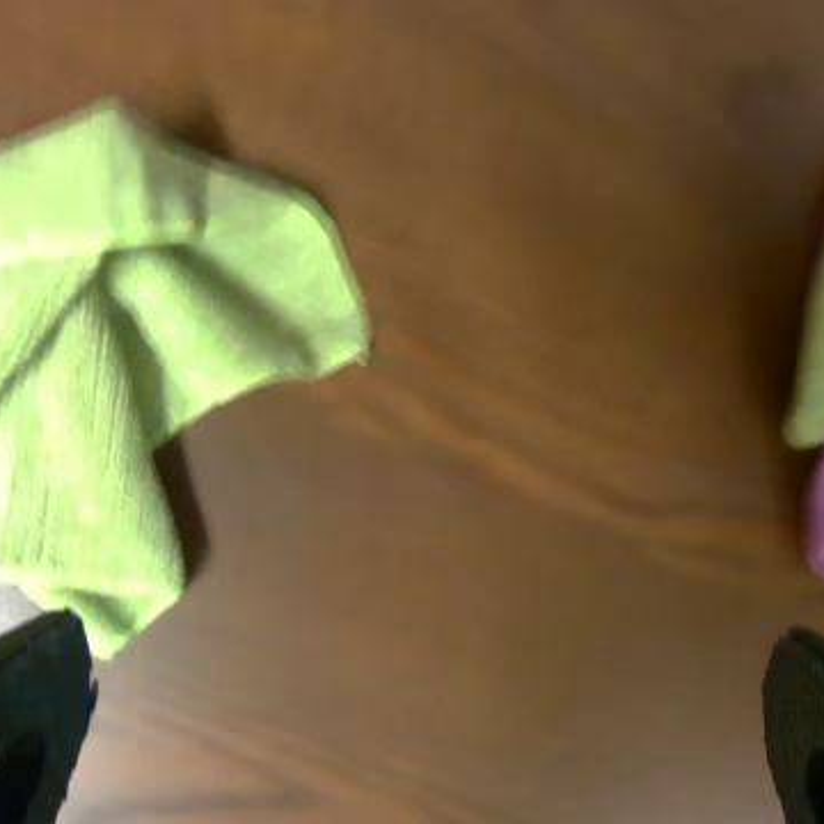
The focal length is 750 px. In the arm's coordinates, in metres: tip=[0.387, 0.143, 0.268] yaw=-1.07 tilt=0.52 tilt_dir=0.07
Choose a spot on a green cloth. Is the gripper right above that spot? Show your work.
Green cloth: pixel (92, 282)
Going straight down, the gripper lands at: (293, 503)
Gap right in the image ~ -0.094 m
Gap up in the image ~ 0.101 m
Image right, in the arm's axes = (cos(yaw), sin(yaw)) = (cos(-1.07), sin(-1.07)) = (0.480, -0.877)
Image up, in the arm's axes = (-sin(yaw), cos(yaw)) = (0.877, 0.480)
Move = gap right * image right + gap up * image up = -0.094 * (0.480, -0.877) + 0.101 * (0.877, 0.480) = (0.043, 0.131) m
New position = tip + move = (0.387, 0.143) + (0.043, 0.131) = (0.430, 0.274) m
Length of the move = sqrt(0.043**2 + 0.131**2) = 0.138 m
Lined up (within 0.02 m)? 0.138 >= 0.02, so no
